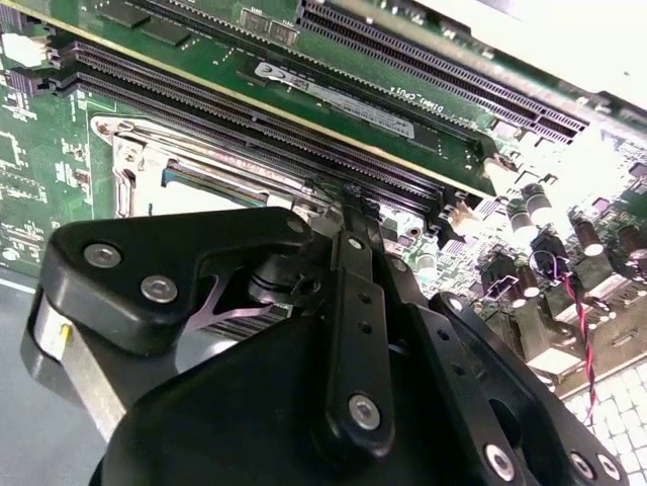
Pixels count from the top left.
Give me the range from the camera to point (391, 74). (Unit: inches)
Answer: Estimated at 4.8 inches.
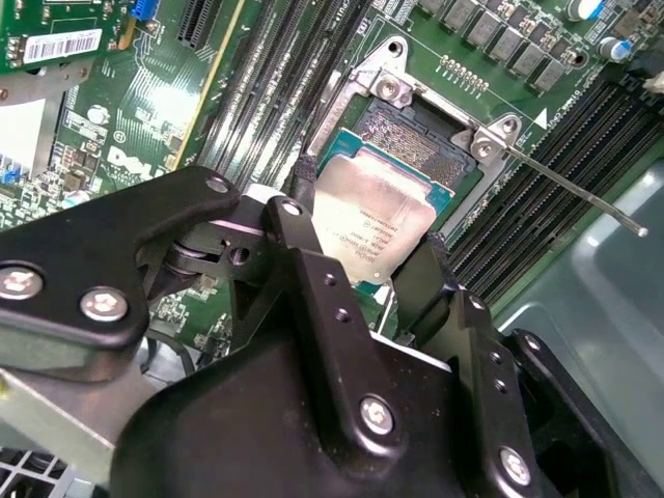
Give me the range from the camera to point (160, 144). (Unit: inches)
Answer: Estimated at 7.0 inches.
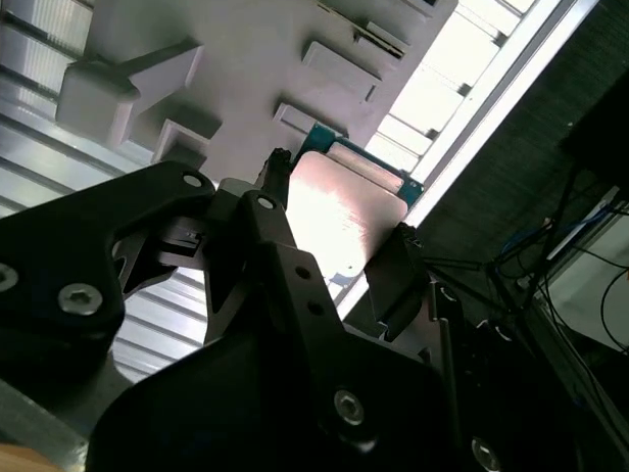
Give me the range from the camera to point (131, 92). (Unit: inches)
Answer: Estimated at 6.9 inches.
